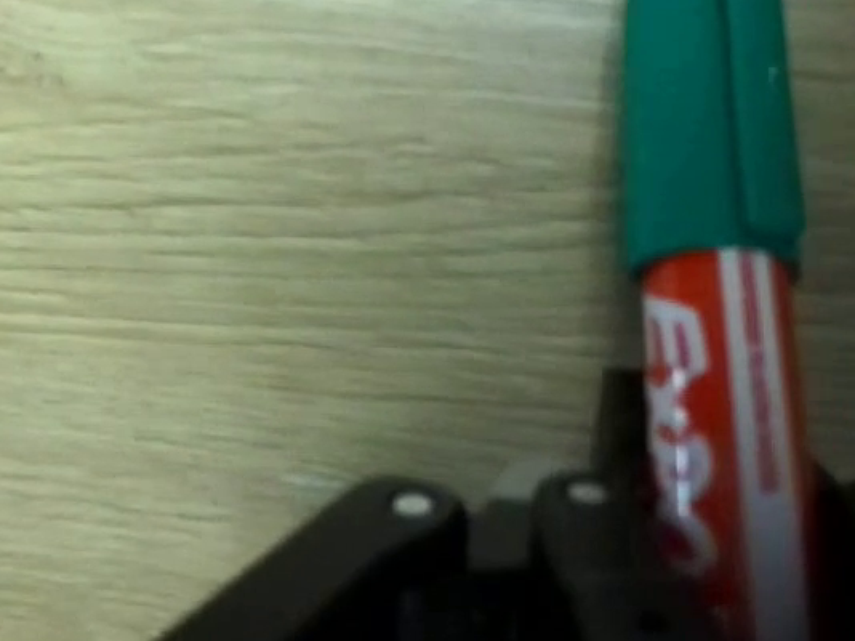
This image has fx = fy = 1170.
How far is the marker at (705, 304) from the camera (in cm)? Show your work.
Actual size ≈ 1.8 cm
Opposite edges: (644, 307), (791, 301)
Size in pixels = √((791 − 644)² + (307 − 301)²) = 147 px
Depth = focal length × actual size / size in pixels = 1170 × 1.8 / 147 = 14.3 cm
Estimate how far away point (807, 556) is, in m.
0.132
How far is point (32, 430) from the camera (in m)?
0.230
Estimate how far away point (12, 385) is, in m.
0.228
